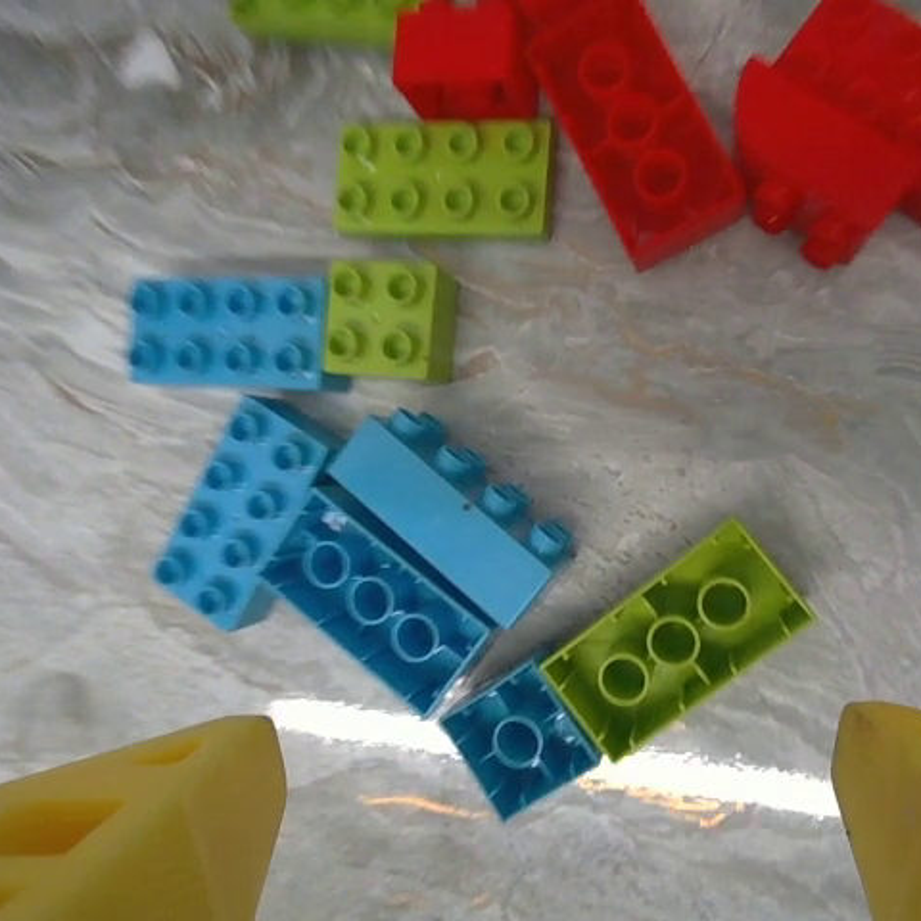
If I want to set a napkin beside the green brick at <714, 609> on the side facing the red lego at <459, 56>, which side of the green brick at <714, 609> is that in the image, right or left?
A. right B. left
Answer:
B. left
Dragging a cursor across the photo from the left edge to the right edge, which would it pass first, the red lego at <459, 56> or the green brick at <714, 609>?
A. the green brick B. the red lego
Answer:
B. the red lego
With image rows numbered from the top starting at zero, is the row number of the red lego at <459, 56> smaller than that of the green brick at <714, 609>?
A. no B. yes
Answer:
B. yes
